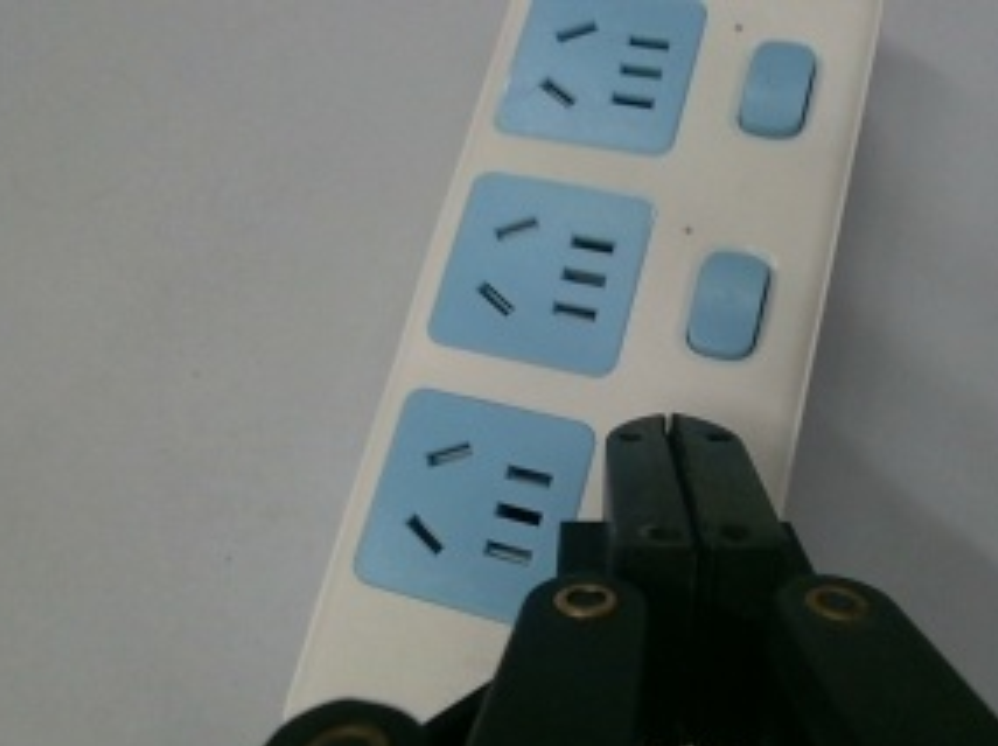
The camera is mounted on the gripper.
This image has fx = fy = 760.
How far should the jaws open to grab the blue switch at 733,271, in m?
0.01 m
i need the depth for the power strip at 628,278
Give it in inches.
5 in
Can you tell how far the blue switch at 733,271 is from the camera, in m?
0.13 m
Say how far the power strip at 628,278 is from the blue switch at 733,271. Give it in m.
0.02 m
